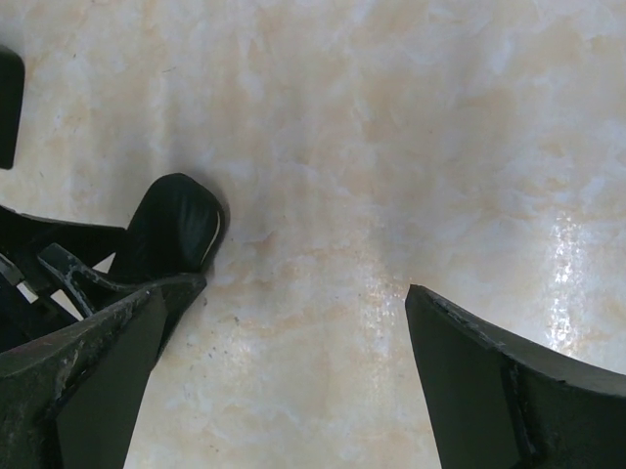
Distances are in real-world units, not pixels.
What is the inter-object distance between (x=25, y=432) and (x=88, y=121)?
33.8 cm

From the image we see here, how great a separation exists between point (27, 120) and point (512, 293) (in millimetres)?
423

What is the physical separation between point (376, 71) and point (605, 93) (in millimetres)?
118

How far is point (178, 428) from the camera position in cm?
33.7

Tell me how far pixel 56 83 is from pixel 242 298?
0.256 meters

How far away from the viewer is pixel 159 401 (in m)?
0.342

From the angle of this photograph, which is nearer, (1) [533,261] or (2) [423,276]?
(1) [533,261]

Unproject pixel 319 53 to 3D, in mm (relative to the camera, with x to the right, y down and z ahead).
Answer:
(4, -114, 267)

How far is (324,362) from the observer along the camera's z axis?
0.927 ft

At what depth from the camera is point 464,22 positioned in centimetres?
23.4

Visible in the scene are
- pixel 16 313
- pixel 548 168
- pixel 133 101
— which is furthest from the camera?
pixel 133 101

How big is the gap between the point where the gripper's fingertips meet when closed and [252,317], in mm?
160

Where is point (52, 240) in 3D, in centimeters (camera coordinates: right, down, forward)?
(-17.8, 0.4, 27.9)

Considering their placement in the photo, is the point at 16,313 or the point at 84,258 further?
the point at 84,258

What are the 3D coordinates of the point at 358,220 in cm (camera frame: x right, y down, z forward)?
(2.8, -0.9, 26.6)

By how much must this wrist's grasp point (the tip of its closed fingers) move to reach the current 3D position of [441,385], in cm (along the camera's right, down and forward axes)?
(4.6, 2.0, -3.1)

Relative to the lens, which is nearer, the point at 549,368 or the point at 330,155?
the point at 549,368

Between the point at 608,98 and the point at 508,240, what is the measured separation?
0.274 feet

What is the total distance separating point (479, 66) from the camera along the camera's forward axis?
23.3cm

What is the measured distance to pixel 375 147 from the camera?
25.8cm

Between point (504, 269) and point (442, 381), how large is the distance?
140 mm

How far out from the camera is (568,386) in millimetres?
69

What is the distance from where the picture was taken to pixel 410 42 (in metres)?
0.246

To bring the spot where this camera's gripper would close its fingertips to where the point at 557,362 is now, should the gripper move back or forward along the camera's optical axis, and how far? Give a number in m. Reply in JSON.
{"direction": "back", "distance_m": 0.063}

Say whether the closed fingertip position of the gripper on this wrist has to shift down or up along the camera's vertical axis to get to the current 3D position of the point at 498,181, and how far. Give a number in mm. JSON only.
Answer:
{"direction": "up", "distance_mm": 51}

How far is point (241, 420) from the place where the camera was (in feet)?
1.024

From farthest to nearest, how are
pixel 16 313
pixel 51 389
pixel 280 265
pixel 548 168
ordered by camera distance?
pixel 280 265 > pixel 548 168 > pixel 16 313 > pixel 51 389
